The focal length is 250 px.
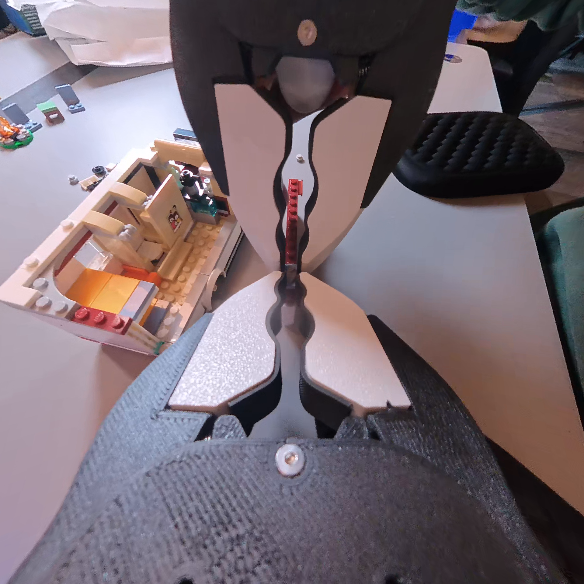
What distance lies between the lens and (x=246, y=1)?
7.3cm

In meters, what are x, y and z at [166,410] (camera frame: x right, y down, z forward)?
(-0.032, 0.030, 0.063)

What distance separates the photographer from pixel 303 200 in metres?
0.239

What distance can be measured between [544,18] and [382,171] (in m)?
0.224

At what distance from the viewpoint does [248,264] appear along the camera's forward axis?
7.91 inches

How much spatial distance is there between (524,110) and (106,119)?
2861 mm

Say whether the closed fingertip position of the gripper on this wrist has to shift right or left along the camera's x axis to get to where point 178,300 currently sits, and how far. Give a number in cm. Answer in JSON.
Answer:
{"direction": "left", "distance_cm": 7.4}

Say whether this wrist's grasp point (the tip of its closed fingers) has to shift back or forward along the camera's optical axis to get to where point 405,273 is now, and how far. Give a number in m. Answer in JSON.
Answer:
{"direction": "forward", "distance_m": 0.058}

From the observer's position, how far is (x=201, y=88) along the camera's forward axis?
89 millimetres

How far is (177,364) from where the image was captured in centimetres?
7.5

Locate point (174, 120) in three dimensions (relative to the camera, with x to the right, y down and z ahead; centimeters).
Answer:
(-14.2, -20.7, 29.6)

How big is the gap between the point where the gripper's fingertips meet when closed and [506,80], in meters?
1.063

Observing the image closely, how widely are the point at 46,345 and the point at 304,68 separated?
218 millimetres

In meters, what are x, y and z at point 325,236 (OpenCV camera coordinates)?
(0.017, -0.028, 0.124)

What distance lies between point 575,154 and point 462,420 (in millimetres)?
2631

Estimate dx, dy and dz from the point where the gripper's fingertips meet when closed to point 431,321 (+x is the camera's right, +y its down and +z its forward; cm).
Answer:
(10.4, 3.1, 3.8)

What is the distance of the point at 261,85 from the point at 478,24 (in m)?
0.941

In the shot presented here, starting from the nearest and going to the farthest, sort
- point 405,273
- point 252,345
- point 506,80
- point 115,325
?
point 252,345
point 115,325
point 405,273
point 506,80

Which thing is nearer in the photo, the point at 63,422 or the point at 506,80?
the point at 63,422

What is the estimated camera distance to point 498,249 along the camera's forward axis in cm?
21.8

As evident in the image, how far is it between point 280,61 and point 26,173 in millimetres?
295

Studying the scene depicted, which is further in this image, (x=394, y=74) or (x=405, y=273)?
(x=405, y=273)

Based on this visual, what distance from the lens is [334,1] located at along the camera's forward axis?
0.072 m

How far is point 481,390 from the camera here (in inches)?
6.28

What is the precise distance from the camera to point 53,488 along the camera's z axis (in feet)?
0.418

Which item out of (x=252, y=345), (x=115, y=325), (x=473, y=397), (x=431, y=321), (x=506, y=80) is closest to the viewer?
(x=252, y=345)
